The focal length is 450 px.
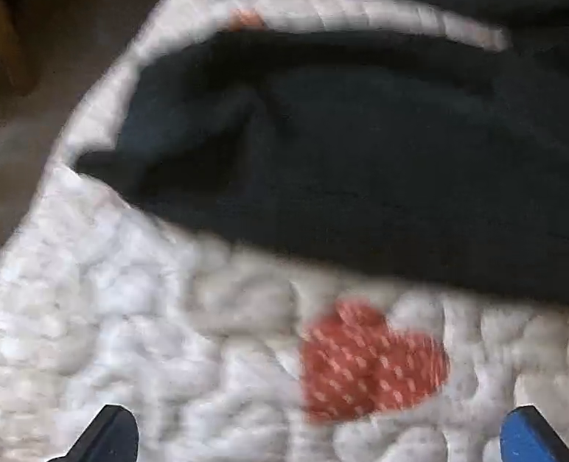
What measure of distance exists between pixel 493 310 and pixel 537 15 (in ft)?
0.66

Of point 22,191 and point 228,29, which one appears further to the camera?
point 22,191

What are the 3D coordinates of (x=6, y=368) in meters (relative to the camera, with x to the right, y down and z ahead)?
(-0.113, 0.051, 0.151)

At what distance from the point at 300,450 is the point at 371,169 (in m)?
0.10

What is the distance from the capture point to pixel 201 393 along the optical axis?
127mm

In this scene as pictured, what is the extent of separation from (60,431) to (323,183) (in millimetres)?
127

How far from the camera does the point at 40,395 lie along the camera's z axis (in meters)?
0.14

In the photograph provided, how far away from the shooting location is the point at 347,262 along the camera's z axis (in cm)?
14.8

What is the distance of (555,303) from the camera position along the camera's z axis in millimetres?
136

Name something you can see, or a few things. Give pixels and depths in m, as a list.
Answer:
- quilt (205, 373): 0.130 m
- black pants (470, 152): 0.175 m

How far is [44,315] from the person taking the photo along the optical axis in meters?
0.16

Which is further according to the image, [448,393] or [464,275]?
[464,275]

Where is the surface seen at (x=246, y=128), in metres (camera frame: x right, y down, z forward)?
(-0.016, -0.041, 0.180)

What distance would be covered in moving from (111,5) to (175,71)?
3.161 ft

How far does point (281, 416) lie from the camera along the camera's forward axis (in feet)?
0.40

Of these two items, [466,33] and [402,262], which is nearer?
[402,262]

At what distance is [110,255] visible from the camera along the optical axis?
162mm

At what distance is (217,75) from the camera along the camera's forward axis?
0.655 feet
